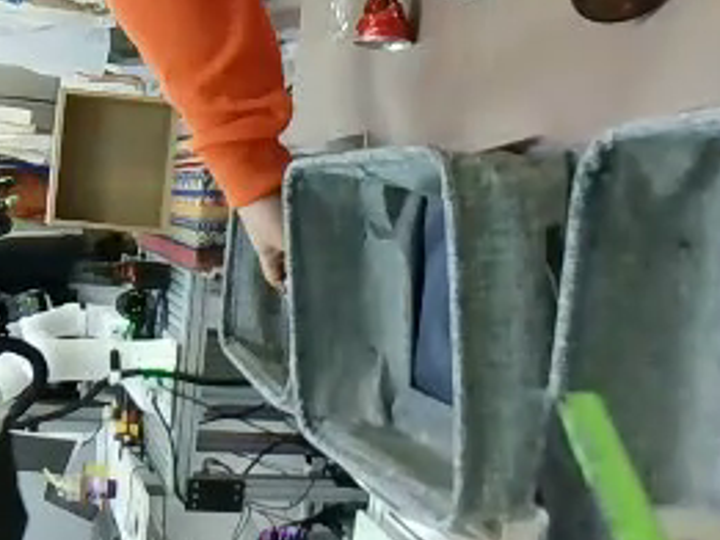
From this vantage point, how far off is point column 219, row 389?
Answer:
253.0 centimetres
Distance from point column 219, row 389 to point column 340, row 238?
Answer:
179.7 centimetres
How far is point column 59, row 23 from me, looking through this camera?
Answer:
441.1 centimetres
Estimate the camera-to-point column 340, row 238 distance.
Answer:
79.8 centimetres
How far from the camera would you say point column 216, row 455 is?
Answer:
269.0 centimetres
